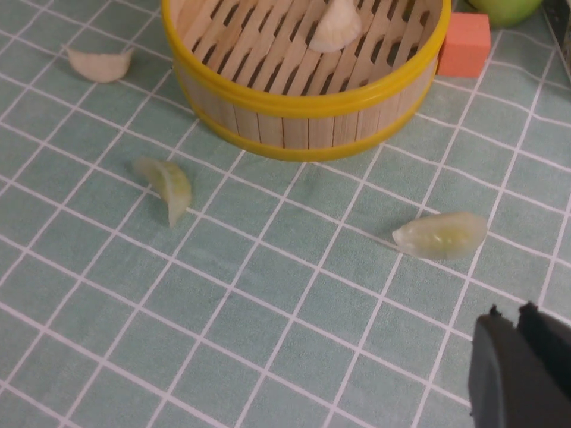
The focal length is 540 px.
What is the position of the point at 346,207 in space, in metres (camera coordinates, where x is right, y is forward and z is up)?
(0.046, 0.404, 0.005)

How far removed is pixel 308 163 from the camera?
424 millimetres

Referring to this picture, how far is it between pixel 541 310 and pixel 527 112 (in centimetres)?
17.0

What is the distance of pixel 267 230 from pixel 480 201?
0.161 metres

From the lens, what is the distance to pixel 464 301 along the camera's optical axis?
1.198 feet

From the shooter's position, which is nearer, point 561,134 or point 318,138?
point 318,138

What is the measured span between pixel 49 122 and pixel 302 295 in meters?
0.258

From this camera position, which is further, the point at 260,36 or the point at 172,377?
the point at 260,36

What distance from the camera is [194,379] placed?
34.8 centimetres

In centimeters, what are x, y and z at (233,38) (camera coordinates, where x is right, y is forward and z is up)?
(-4.3, 45.1, 14.5)

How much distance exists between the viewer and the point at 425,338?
35.4 centimetres

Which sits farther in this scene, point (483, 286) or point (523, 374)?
point (483, 286)

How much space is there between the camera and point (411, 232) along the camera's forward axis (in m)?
0.373

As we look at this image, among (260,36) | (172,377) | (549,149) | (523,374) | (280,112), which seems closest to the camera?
(523,374)

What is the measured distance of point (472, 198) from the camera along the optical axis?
1.324 ft

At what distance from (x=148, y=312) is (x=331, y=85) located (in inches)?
8.69

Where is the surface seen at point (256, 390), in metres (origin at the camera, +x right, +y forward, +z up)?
(-0.018, 0.342, -0.112)

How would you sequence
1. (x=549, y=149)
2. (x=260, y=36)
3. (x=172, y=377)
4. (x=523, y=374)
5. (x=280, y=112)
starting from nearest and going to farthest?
(x=523, y=374) < (x=172, y=377) < (x=280, y=112) < (x=549, y=149) < (x=260, y=36)

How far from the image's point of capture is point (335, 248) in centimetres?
38.8

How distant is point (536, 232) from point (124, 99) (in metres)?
0.343

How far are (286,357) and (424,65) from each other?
22.8cm

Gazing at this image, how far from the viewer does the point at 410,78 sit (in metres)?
0.387

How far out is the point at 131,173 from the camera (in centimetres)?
42.6
